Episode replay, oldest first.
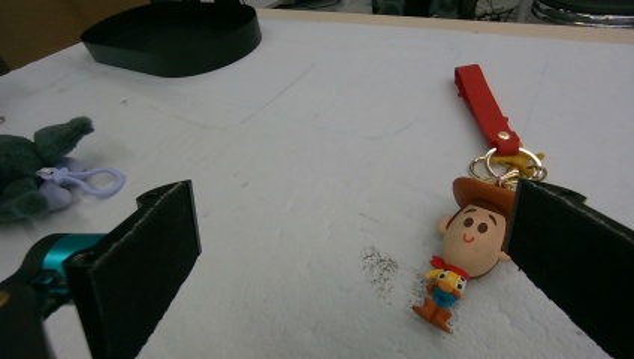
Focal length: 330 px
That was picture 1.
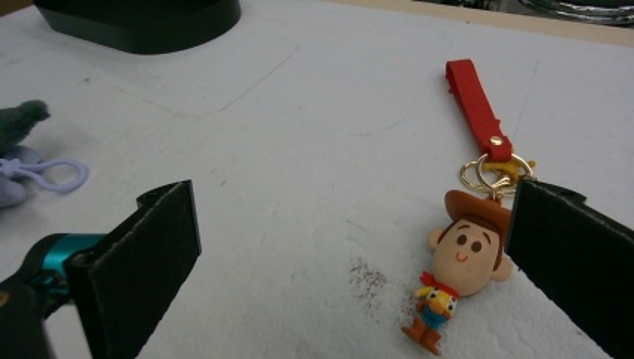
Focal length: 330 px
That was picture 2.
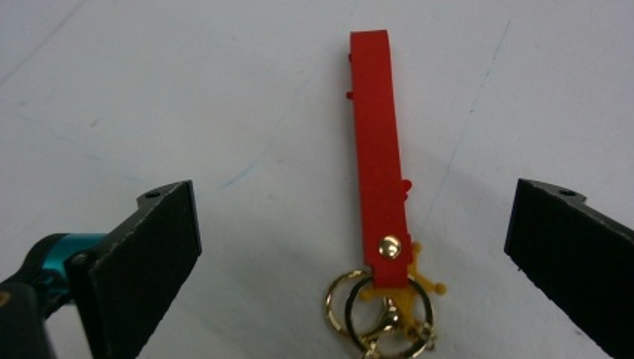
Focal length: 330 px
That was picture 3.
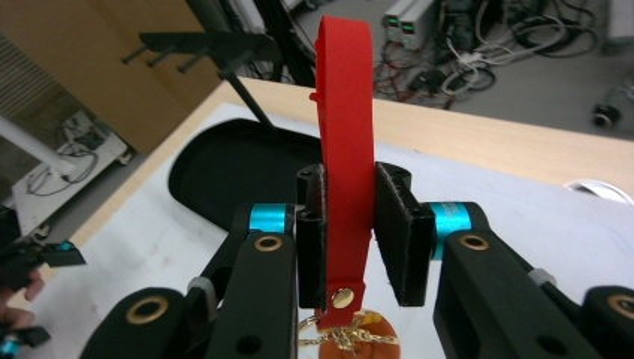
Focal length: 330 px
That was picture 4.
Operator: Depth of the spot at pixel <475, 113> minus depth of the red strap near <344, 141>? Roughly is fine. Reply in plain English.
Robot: By about 1.05 m.
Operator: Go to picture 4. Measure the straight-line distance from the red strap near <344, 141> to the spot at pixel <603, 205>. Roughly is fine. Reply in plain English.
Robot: About 0.29 m apart.
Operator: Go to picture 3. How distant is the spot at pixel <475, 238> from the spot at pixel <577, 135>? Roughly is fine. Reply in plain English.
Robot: Best guess: 0.07 m.
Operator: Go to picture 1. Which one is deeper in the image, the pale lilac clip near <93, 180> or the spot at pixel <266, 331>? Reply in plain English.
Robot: The pale lilac clip near <93, 180> is the farther one.
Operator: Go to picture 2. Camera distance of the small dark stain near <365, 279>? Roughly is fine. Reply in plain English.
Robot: Estimated at 0.16 m.
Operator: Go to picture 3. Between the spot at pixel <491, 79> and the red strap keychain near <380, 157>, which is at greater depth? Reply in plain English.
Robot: The more distant is the spot at pixel <491, 79>.
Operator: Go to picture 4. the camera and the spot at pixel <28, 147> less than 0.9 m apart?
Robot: no
